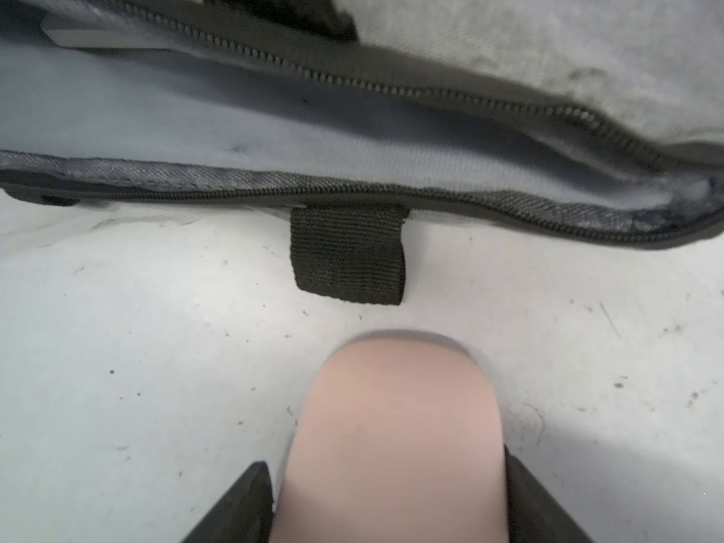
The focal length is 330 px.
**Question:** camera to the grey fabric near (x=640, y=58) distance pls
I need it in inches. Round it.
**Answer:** 3 inches, roughly.

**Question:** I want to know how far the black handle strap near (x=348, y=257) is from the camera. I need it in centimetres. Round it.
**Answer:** Around 11 centimetres.

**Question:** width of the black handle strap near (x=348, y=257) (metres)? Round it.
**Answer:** The black handle strap near (x=348, y=257): about 0.04 metres.

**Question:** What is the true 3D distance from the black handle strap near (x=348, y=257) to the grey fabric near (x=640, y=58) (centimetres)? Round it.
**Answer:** I get 9 centimetres.

